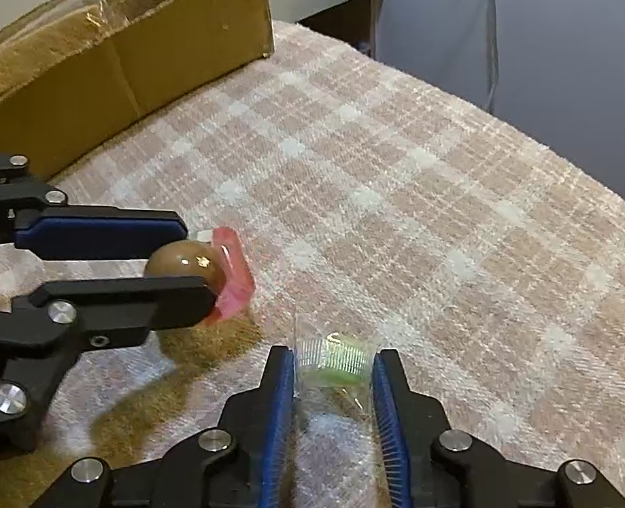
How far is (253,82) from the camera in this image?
0.773 ft

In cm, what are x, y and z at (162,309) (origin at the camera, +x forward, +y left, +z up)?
(11.5, 4.3, -1.6)

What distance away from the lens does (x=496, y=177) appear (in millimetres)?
181

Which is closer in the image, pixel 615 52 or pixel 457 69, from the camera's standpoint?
pixel 615 52

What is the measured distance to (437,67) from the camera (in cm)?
66.5

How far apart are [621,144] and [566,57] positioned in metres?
0.149

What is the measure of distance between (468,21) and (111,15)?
0.539m

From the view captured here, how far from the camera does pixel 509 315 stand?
0.143 metres

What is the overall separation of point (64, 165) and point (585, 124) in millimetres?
633

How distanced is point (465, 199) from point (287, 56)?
15.4 centimetres

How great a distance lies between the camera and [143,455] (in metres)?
0.126

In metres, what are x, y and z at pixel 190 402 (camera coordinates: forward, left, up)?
(0.137, 0.043, -0.052)

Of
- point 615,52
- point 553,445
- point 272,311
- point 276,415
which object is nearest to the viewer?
point 276,415

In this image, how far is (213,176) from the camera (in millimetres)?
196

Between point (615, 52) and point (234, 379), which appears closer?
point (234, 379)

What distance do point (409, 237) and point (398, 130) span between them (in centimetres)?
6.7

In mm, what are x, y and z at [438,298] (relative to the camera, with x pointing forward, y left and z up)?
(150, -47, -16)

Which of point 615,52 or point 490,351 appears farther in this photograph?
point 615,52

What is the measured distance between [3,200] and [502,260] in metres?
0.184

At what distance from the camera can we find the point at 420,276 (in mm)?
156

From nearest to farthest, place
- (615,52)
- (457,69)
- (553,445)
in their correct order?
(553,445), (615,52), (457,69)

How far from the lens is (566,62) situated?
467 millimetres

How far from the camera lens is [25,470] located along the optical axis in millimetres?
120
